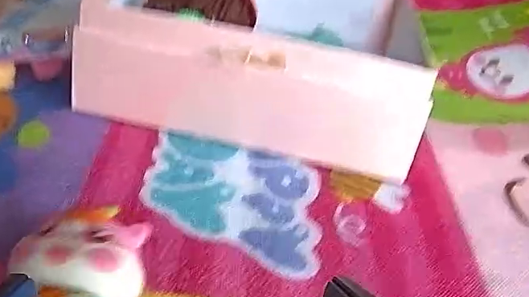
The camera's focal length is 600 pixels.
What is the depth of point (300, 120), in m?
0.308
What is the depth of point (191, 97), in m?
0.324
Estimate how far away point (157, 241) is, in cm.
26.6
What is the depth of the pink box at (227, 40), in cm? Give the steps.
True size ≈ 19.2 cm
Opposite edges: (80, 8), (432, 86)
Size in the image = √((432 − 80)² + (86 − 8)²) = 361 px
Depth = focal length × true size / size in the image = 600 × 19.2 / 361 = 31.9 cm
